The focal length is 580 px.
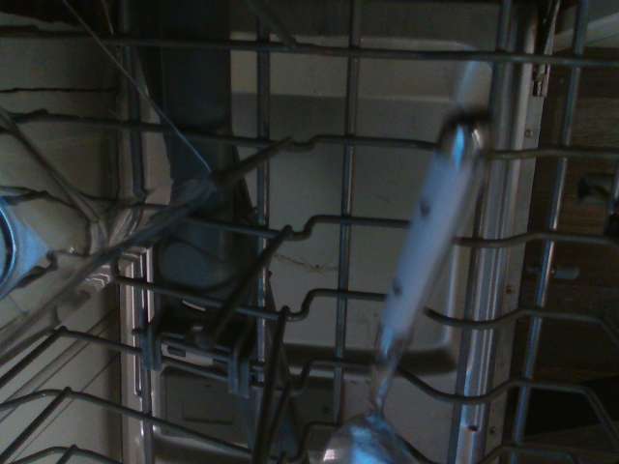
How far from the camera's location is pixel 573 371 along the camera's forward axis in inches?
34.11
